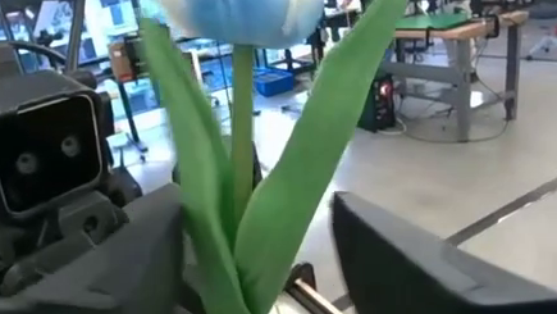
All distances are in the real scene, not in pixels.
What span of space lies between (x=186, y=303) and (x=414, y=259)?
8.2 centimetres

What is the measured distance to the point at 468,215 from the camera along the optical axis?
2.444 metres

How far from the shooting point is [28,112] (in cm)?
13.9

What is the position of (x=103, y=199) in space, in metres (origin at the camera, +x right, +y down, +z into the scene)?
(-0.072, 0.017, 0.165)

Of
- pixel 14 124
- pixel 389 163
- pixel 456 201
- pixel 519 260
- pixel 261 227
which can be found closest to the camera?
pixel 261 227

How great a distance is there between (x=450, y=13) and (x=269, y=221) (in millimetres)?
3901

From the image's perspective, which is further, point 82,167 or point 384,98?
point 384,98

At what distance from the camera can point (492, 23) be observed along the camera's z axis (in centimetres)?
308.6

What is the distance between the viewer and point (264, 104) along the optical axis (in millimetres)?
4829

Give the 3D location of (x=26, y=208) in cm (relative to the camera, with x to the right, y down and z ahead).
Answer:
(-9.4, 1.9, 14.7)

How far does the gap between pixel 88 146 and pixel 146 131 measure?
171.28 inches

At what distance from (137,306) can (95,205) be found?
0.360 feet

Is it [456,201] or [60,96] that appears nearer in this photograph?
[60,96]

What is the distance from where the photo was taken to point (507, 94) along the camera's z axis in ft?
11.286

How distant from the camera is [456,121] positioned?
11.771 feet

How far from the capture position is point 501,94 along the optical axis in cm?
344.3

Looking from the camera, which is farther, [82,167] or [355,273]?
[82,167]

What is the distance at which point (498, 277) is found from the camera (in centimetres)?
6.8

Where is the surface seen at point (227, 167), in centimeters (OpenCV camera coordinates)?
(-1.2, 0.2, 9.6)

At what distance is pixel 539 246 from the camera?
2137 millimetres

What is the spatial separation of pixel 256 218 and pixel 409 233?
1.26 inches

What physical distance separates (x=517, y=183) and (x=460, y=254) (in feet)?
9.693

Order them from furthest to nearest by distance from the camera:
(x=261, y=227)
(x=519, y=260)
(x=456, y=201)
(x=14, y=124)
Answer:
(x=456, y=201)
(x=519, y=260)
(x=14, y=124)
(x=261, y=227)
